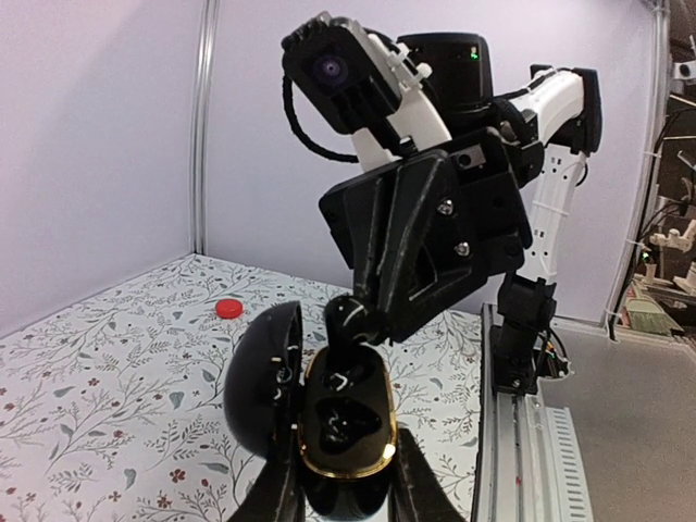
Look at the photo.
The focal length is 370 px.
How much farther away does the spot at (633, 327) sit than the spot at (397, 374)?
16.2 centimeters
Along the viewing direction, how far away is the spot at (290, 151)?
80.5 centimeters
Depth-wise, how much farther is the spot at (140, 52) than the spot at (286, 425)?
55.3 centimeters
Is the gap between the camera and the spot at (567, 50) smaller than 90 centimeters? Reply YES or NO.
YES
